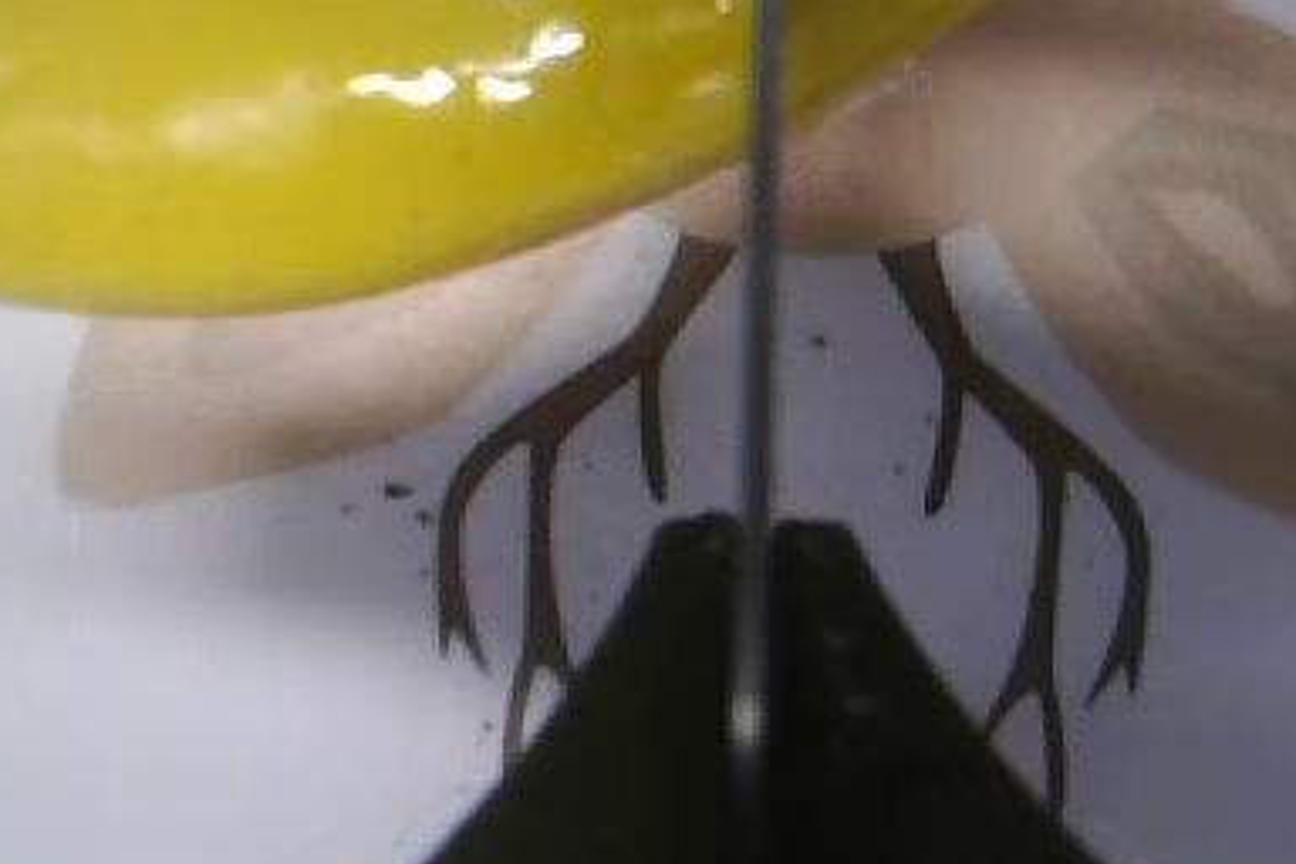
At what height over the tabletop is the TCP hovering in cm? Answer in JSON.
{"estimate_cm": 4}
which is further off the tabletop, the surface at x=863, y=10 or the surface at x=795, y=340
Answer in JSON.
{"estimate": "surface at x=863, y=10"}
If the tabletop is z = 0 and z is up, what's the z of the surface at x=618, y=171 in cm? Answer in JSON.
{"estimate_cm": 3}
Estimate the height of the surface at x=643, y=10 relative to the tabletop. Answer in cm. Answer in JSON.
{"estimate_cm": 3}
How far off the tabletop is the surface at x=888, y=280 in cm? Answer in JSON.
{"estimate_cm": 0}
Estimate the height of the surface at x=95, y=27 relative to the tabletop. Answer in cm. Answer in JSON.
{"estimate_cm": 3}
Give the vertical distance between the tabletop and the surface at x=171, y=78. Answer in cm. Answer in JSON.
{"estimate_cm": 3}
